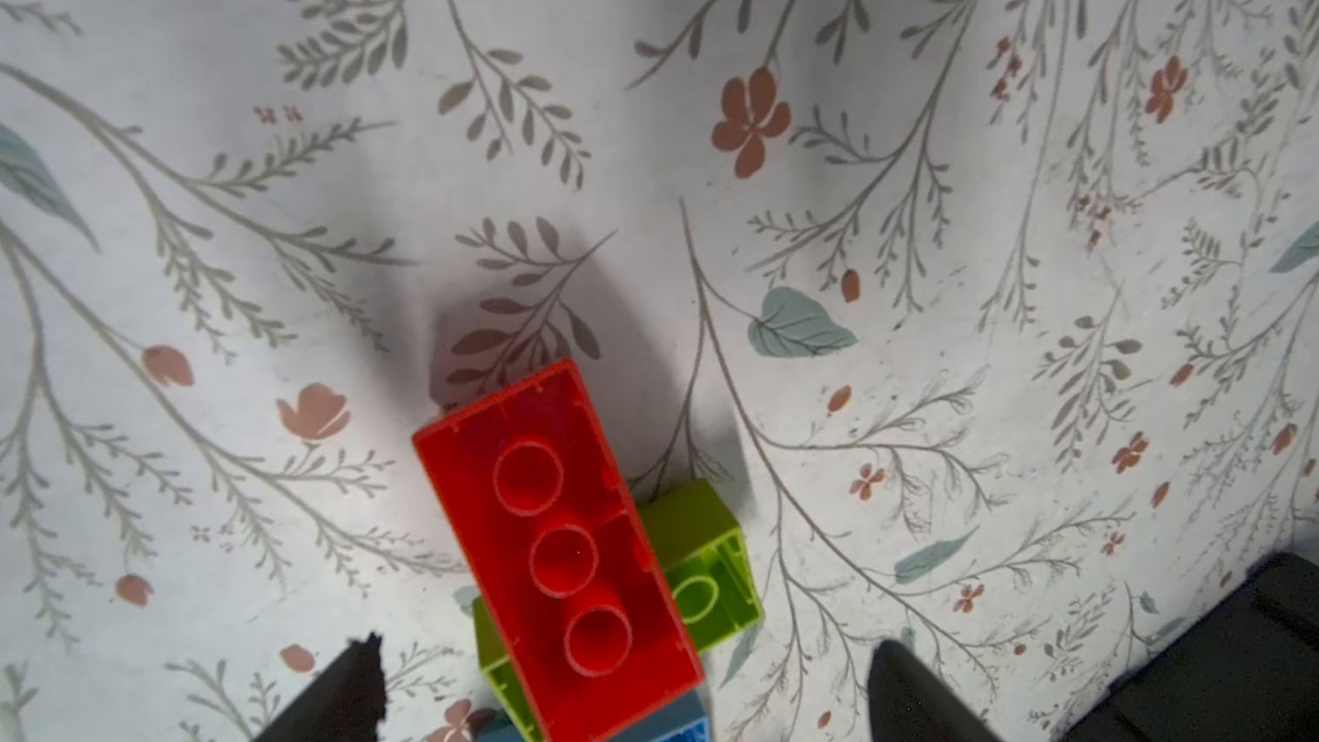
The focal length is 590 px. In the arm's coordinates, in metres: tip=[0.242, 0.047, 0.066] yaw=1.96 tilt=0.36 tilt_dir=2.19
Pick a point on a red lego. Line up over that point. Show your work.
Red lego: at (518, 459)
Where the gripper would land: (588, 593)
Gap right in the picture ≈ -0.009 m
Gap up in the picture ≈ 0.022 m
Picture right, in the arm's axes = (cos(yaw), sin(yaw)) = (cos(1.96), sin(1.96)) = (-0.379, 0.925)
Picture up, in the arm's axes = (-sin(yaw), cos(yaw)) = (-0.925, -0.379)
Move = gap right × picture right + gap up × picture up = -0.009 × (-0.379, 0.925) + 0.022 × (-0.925, -0.379) = (-0.017, -0.017) m
Goal = tip + move = (0.242, 0.047) + (-0.017, -0.017) = (0.225, 0.030) m
Distance to move = √((-0.017)² + (-0.017)²) = 0.024 m
Lined up already (within 0.02 m)? 0.024 ≥ 0.02, so no
